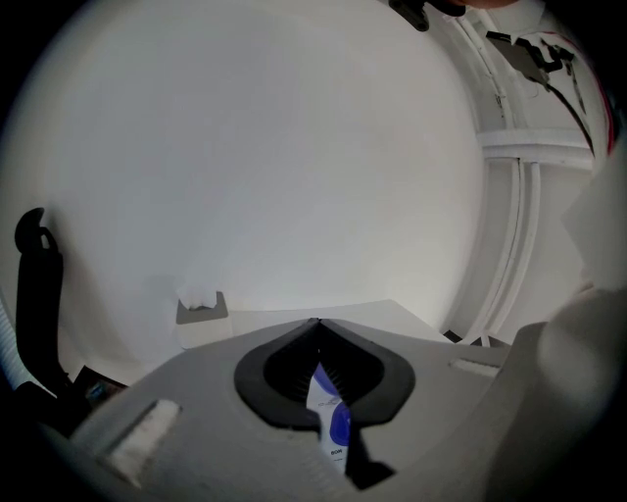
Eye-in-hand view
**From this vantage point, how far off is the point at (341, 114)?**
337 mm

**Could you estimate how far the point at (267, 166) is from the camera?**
324 mm

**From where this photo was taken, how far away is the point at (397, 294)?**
629 mm

